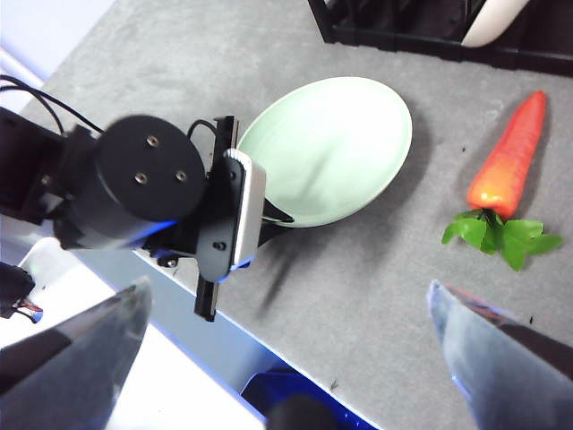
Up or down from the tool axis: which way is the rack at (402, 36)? up
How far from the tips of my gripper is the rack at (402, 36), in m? 0.407 m
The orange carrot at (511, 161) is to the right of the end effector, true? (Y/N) Y
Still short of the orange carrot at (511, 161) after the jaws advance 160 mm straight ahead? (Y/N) Y
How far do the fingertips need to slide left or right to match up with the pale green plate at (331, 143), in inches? right 1.7 in
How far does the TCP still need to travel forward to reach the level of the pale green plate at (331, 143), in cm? 33.2 cm
